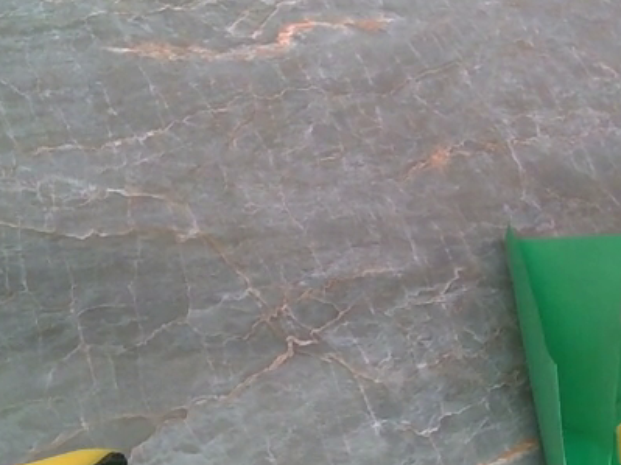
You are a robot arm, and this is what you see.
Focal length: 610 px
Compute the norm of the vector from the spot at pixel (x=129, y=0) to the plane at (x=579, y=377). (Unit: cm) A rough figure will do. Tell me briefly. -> Just about 30cm.
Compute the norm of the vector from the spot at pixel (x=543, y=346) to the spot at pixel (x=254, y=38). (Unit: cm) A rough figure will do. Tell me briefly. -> Just about 23cm.
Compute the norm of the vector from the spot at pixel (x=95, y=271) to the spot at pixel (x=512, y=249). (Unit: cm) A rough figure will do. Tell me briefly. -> Just about 22cm.
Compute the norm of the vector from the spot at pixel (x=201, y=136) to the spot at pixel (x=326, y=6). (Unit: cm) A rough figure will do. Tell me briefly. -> Just about 13cm.
